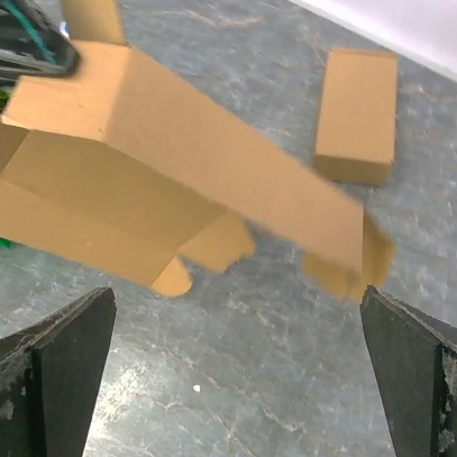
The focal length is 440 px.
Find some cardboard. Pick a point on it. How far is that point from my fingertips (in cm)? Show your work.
Where the fingertips would meet: at (236, 297), depth ≈ 14.9 cm
Cardboard: at (355, 129), depth ≈ 52.8 cm
Ahead = object depth − fingertip depth = 52.8 − 14.9 = 37.9 cm
Right of the fingertips ≈ 13.8 cm
Down from the fingertips ≈ -15.5 cm
Total distance = √(ahead² + right² + down²) = √(37.9² + 13.8² + (-15.5)²) = 43.2 cm
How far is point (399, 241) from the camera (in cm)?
52.0
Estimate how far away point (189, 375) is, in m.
0.46
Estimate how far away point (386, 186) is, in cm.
55.4
